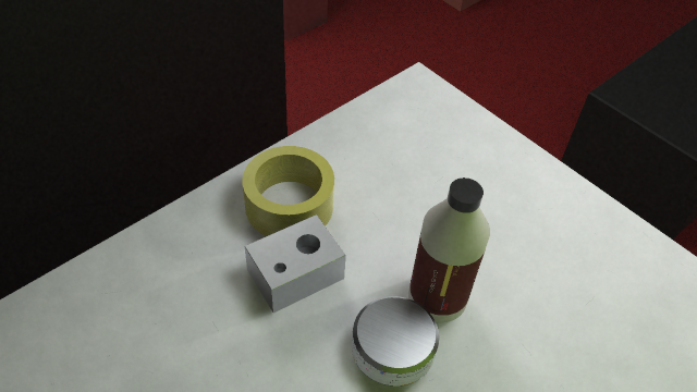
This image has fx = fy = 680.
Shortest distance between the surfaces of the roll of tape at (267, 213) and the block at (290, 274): 0.6 centimeters
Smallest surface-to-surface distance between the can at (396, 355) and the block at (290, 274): 5.4 centimeters
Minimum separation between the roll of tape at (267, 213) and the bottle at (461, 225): 12.1 centimeters
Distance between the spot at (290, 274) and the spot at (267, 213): 8.5 centimeters
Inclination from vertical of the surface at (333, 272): 0°
